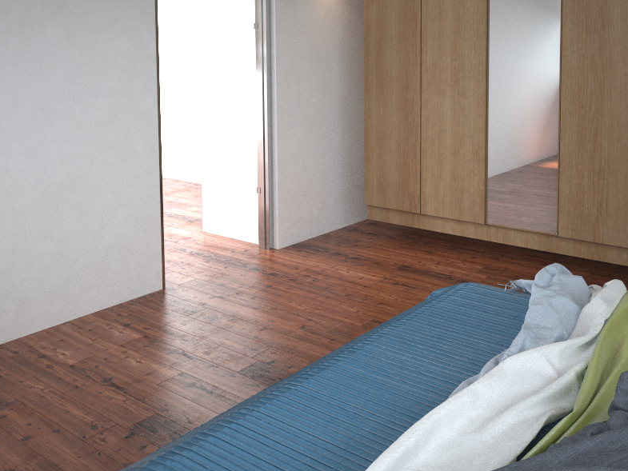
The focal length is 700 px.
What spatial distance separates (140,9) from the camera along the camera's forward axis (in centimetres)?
343

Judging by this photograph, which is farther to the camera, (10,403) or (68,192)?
(68,192)

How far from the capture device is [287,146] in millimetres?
4508

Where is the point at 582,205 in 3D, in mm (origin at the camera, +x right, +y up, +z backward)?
(1467, 171, -3889)

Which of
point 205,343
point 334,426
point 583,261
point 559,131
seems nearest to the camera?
point 334,426

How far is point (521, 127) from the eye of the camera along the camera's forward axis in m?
4.01

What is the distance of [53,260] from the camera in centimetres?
334

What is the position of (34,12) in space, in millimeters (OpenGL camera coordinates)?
(-1263, 992, -2997)

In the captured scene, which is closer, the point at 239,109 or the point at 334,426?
the point at 334,426

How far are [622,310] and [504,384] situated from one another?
0.68 m

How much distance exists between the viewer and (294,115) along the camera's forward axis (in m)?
4.51

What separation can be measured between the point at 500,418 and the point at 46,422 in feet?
5.20

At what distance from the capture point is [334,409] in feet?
6.75

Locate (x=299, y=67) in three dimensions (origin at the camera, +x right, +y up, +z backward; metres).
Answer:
(-0.09, 1.09, -4.47)

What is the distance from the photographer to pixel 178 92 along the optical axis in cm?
670

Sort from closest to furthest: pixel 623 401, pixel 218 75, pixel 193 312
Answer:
1. pixel 623 401
2. pixel 193 312
3. pixel 218 75

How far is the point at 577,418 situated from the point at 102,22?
2.65m

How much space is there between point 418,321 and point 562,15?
207 centimetres

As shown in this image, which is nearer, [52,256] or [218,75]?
[52,256]

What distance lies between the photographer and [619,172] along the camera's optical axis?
3722 millimetres

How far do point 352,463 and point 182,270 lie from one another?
2560mm

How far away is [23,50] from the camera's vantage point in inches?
118

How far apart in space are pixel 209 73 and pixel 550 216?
2.38m
